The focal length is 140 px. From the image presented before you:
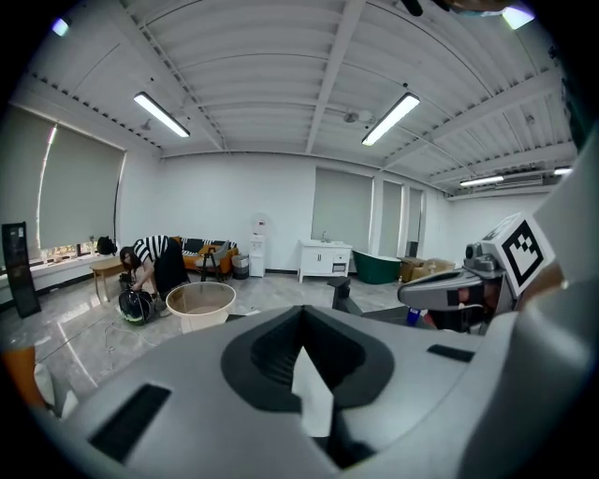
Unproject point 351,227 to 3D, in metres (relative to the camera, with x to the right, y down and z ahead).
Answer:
(1.191, -0.275, 3.200)

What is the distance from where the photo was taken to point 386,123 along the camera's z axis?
1.321 metres

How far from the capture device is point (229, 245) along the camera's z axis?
279.0 cm

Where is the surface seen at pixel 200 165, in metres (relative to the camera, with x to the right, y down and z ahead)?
(-2.235, -1.669, 2.558)

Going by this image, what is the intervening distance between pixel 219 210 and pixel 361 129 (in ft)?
10.212

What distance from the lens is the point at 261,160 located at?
2741 millimetres

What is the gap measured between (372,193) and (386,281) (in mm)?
2096

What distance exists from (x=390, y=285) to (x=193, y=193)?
4662 millimetres

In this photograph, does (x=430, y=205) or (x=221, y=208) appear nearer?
(x=221, y=208)

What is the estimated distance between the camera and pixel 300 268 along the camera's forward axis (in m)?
2.608

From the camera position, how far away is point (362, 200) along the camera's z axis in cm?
317.4

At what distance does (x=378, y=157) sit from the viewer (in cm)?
270.5

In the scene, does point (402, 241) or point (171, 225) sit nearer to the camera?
point (171, 225)

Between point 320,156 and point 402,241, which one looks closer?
point 320,156

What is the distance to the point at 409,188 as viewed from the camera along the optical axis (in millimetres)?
3149

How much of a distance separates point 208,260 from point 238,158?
7.283ft

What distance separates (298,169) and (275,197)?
78.8cm

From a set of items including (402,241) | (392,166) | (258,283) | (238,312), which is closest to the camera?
(238,312)

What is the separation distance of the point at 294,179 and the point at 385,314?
2.910 m

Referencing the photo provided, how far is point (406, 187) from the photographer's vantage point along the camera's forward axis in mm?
3146

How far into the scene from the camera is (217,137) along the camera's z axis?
211.5 cm

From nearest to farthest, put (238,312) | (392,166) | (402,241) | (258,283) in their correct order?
(238,312), (258,283), (392,166), (402,241)

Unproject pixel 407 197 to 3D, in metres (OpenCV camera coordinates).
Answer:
(2.845, -1.112, 3.158)
